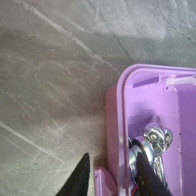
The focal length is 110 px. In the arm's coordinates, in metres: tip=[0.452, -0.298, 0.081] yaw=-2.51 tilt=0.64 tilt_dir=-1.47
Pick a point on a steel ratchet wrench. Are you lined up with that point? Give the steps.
Steel ratchet wrench: at (157, 138)
Going straight down, the gripper lands at: (112, 159)
Error right in the picture ≈ 0.079 m
Error up in the picture ≈ -0.001 m
Picture right, in the arm's axes = (cos(yaw), sin(yaw)) = (cos(-2.51), sin(-2.51)) = (-0.807, -0.590)
Picture up, in the arm's axes = (-sin(yaw), cos(yaw)) = (0.590, -0.807)
Move = error right * picture right + error up * picture up = 0.079 * (-0.807, -0.590) + (-0.001) * (0.590, -0.807) = (-0.064, -0.046) m
Goal = tip + move = (0.452, -0.298) + (-0.064, -0.046) = (0.388, -0.344) m
Length of the move = sqrt((-0.064)^2 + (-0.046)^2) = 0.079 m
Lined up (within 0.02 m)? 0.079 >= 0.02, so no
